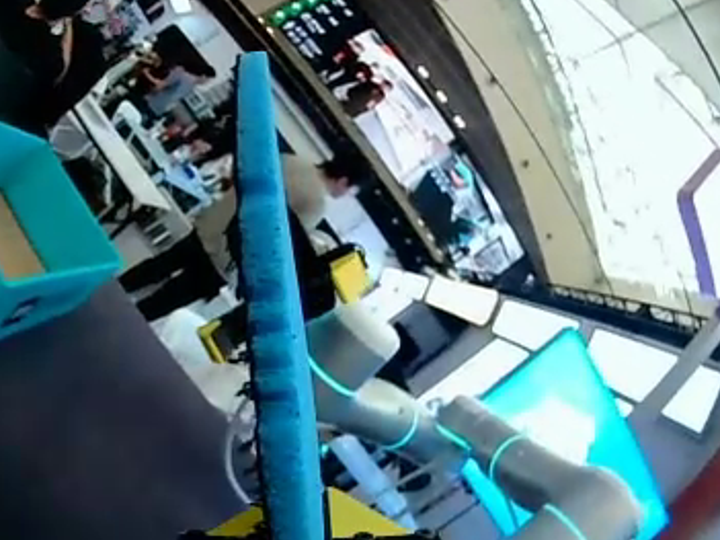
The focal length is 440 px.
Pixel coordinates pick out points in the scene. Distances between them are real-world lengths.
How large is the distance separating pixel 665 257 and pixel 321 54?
5733mm

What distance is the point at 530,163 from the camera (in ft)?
18.429

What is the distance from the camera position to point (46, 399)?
1.460 feet

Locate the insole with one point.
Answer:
(273,356)

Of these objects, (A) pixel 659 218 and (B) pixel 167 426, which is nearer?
(B) pixel 167 426

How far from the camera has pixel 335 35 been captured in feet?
20.926

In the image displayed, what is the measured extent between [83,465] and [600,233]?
6.033 m

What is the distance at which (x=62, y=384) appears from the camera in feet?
1.639

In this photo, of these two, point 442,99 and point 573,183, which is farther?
point 442,99

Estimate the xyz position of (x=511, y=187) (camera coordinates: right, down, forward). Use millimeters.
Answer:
(2314, -1281, 6266)

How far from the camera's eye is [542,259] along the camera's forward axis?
655.9 cm

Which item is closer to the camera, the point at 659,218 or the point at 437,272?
the point at 659,218

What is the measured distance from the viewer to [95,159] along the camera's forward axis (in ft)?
7.807

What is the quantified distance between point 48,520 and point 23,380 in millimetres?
197

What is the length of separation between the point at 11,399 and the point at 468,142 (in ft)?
22.283

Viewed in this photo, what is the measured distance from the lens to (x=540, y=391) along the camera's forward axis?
4.571 ft

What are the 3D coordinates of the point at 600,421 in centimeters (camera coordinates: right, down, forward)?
(90.4, 52.2, 135.8)

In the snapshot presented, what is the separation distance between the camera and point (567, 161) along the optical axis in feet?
16.784
